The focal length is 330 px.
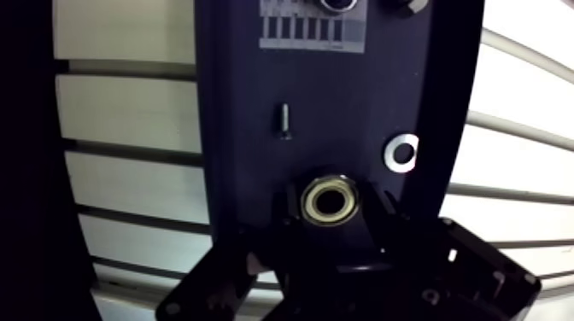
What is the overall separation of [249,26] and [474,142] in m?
0.15

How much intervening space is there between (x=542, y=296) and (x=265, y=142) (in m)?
0.38

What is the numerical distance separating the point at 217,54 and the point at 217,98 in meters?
0.02

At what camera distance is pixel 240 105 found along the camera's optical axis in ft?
0.53

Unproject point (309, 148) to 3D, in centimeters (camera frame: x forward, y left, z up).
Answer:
(17.2, -1.8, 0.8)

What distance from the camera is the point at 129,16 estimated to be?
0.14m

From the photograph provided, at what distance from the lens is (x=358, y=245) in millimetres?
198

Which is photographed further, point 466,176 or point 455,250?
point 466,176

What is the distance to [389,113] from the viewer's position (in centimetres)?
16.3

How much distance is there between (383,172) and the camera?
0.18 meters

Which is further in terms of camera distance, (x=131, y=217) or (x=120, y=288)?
(x=120, y=288)

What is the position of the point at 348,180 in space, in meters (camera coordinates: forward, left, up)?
(0.174, -0.040, -0.009)

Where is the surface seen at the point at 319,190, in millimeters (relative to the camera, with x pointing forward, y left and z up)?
(174, -24, -14)

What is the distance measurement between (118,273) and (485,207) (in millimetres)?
286

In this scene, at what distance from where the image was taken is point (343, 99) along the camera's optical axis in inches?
6.29

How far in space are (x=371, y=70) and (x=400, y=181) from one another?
0.228 feet

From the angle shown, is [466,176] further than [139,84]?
Yes

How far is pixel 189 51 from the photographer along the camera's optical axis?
0.501ft

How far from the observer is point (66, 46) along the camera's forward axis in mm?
147

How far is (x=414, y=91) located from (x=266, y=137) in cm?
8.2

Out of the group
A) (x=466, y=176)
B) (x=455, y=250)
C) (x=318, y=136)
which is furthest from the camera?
(x=466, y=176)

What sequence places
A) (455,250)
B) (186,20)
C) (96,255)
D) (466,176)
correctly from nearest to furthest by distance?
(455,250) < (186,20) < (466,176) < (96,255)

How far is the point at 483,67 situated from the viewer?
156mm
